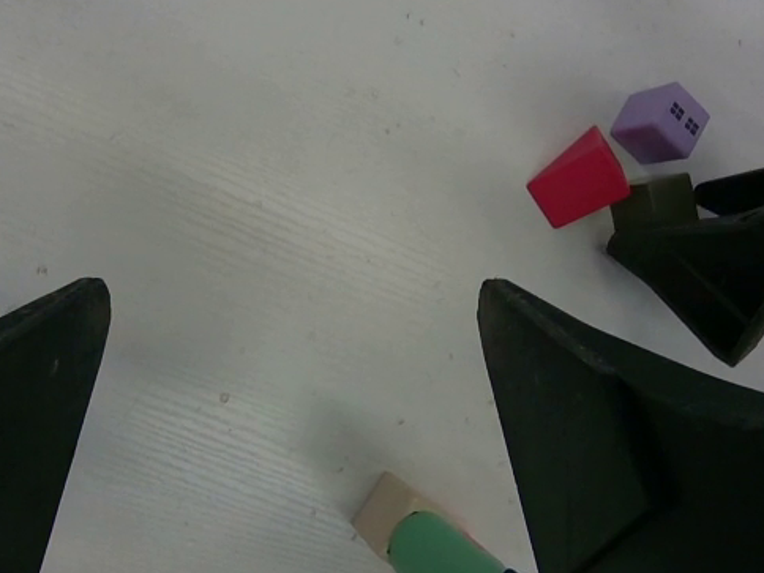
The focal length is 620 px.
> Using screen coordinates where y increases downward, is the dy needed to move a cursor from the tan block near column 393, row 499 to the purple cube near column 660, row 125 negative or positive?
negative
> If some code reports x(the tan block near column 393, row 499) < x(the red block near column 583, row 183) for this photo, which way across the image, right or left, does its x-axis run?
right
> Claim one: the dark olive cube near column 660, row 201 sits left of the tan block near column 393, row 499. Claim two: the dark olive cube near column 660, row 201 sits right of the tan block near column 393, row 499. Which claim is false, the second claim or the first claim?
the first claim
> Fill the blank with right or left so the sentence is correct for the camera view: 'The gripper is not to the ___ of the red block near column 583, row 183.'
right
> Which vertical edge of the picture, right or left, is nearest to the dark olive cube near column 660, row 201?
right
> Suppose someone pokes the purple cube near column 660, row 125 so it slides right in the picture; does it go toward the centre or away from the centre of the frame?
away from the centre
